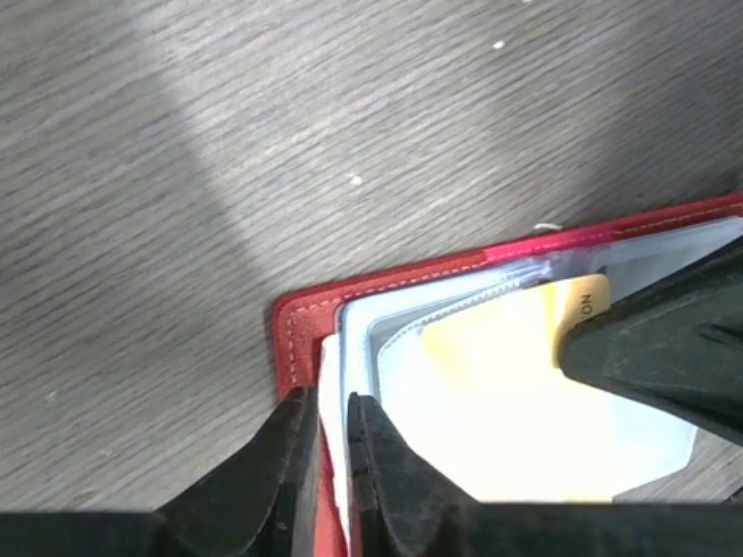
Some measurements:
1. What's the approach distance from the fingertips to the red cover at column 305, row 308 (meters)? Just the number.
0.020
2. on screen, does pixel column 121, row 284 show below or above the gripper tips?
above
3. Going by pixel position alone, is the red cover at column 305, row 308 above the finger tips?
yes
